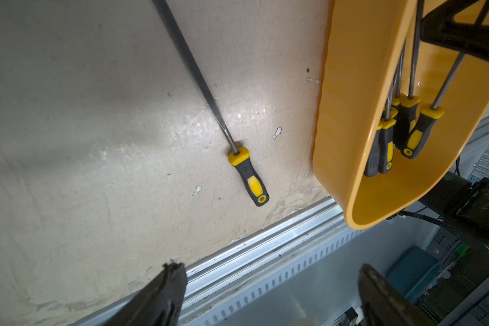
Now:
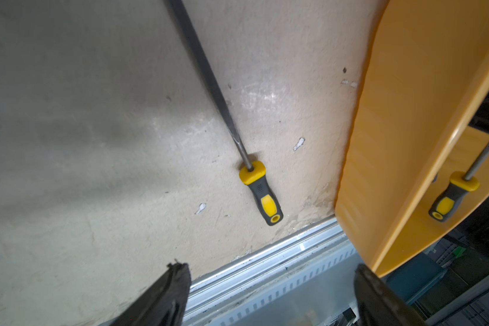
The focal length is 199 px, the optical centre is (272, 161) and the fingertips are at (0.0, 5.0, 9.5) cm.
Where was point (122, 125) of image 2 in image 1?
[134, 116]
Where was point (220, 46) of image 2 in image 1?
[206, 55]
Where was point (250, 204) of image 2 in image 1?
[240, 187]
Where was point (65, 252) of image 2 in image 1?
[86, 226]
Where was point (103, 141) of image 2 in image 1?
[120, 129]
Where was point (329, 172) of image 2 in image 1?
[307, 158]
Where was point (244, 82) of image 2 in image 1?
[226, 81]
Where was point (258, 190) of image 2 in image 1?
[244, 171]
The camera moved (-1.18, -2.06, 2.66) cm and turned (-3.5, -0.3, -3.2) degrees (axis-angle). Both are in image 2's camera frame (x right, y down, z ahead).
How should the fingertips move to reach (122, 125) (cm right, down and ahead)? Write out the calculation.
Match in image 1: (134, 116)
Lens distortion: small, but non-square pixels can throw off triangulation
Depth ≈ 8.6 cm
Right of the camera = (x − centre x) × depth ÷ focal length = (122 − 272) × 8.6 ÷ 199 = -6.5 cm
Down from the camera = (y − centre y) × depth ÷ focal length = (125 − 161) × 8.6 ÷ 199 = -1.6 cm
Offset = (right, down, depth) − fingertips = (-6.5, -1.6, 8.6) − (0.0, 5.0, 9.5) = (-6.5, -6.6, -0.9) cm
Is that point where the fingertips would close? no
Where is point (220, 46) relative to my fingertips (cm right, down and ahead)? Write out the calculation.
Match in image 1: (206, 55)
Lens distortion: small, but non-square pixels can throw off triangulation
Depth ≈ 8.5 cm
Right of the camera ≈ -2.2 cm
Down from the camera ≈ -4.7 cm
Offset = (right, down, depth) − fingertips = (-2.2, -4.7, 8.5) − (0.0, 5.0, 9.5) = (-2.2, -9.7, -1.0) cm
Is that point where the fingertips would close? no
